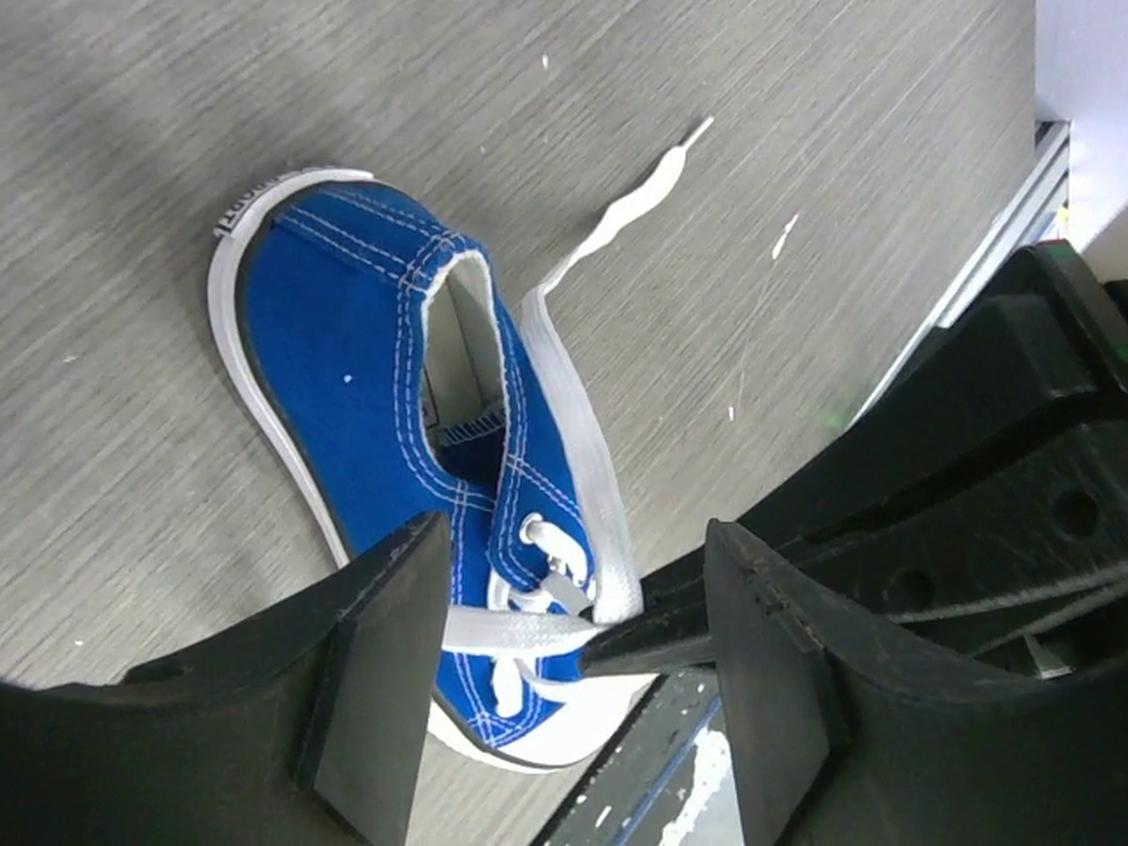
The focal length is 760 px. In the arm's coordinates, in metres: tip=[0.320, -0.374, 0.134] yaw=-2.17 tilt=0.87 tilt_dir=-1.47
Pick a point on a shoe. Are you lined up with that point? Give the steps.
Shoe: at (413, 397)
Going straight down, the gripper lands at: (421, 442)
Offset right in the picture ≈ -0.003 m
Offset up in the picture ≈ 0.014 m
Picture right, in the arm's axes = (cos(yaw), sin(yaw)) = (cos(-2.17), sin(-2.17)) = (-0.564, -0.826)
Picture up, in the arm's axes = (-sin(yaw), cos(yaw)) = (0.826, -0.564)
Move = offset right × picture right + offset up × picture up = -0.003 × (-0.564, -0.826) + 0.014 × (0.826, -0.564) = (0.013, -0.005) m
Goal = tip + move = (0.320, -0.374) + (0.013, -0.005) = (0.333, -0.379) m
Distance to move = √(0.013² + (-0.005)²) = 0.014 m
Lined up (within 0.02 m)? 0.014 < 0.02, so yes
